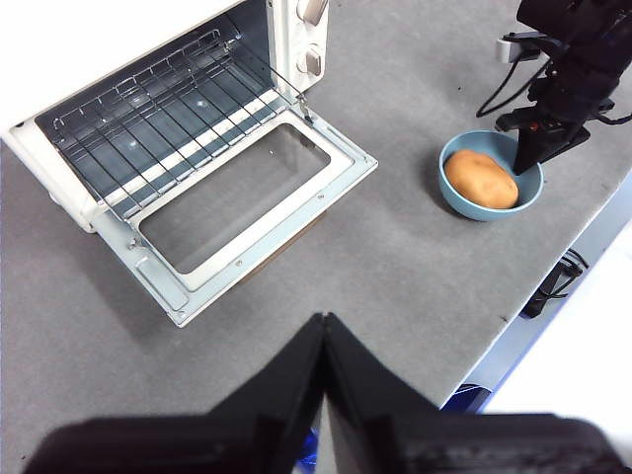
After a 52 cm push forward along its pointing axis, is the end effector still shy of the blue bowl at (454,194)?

nope

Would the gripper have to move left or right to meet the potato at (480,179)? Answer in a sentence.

The answer is right.

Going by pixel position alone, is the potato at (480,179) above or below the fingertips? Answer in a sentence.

In the photo, the potato at (480,179) is above the fingertips.

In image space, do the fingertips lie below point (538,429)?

Nope.

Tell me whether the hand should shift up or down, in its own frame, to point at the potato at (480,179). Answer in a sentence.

It's down.

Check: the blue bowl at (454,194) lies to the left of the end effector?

nope

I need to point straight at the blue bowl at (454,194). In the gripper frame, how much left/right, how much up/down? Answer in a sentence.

Move 15.0 cm right and 6.3 cm down.

